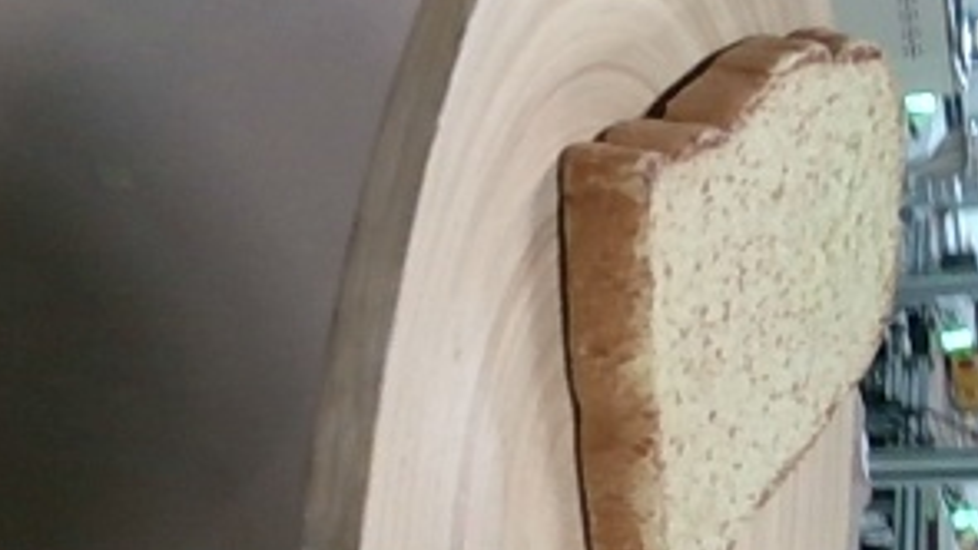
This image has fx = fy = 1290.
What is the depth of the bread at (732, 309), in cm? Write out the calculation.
Real span ≈ 11.1 cm
Edges: (732, 48), (732, 548)
Span in the image = 548 - 48 = 500 px
Depth = focal length · real span / span in the image = 1290 · 11.1 / 500 = 28.6 cm
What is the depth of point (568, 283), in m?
0.244
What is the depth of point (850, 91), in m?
0.303
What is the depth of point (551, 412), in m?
0.249
